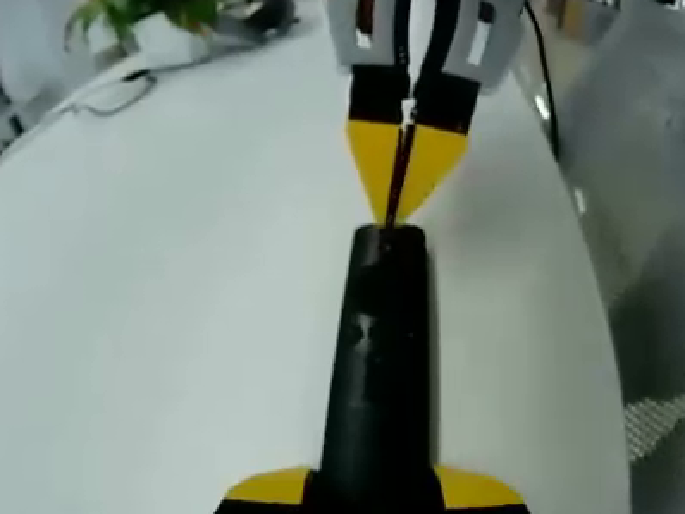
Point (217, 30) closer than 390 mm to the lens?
No.
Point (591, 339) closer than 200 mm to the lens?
Yes.
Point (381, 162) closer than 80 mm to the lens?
No.
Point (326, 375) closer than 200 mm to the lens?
Yes.
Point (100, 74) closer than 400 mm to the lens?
No.
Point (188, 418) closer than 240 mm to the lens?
Yes.
